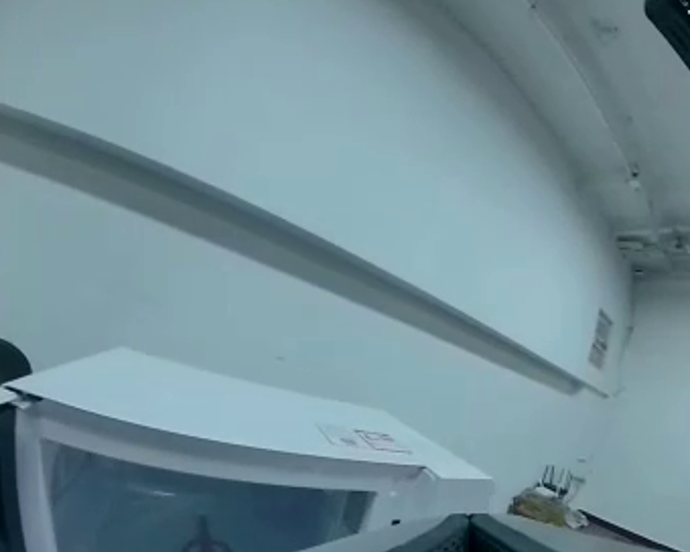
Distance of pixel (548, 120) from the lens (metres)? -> Approximately 1.858m.
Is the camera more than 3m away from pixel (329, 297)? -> no
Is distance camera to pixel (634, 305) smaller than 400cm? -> yes
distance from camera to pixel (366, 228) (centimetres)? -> It's about 133.8cm away.
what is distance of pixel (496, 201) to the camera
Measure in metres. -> It's about 1.625m away.
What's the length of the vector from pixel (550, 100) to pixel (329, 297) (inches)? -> Roughly 75.4in.
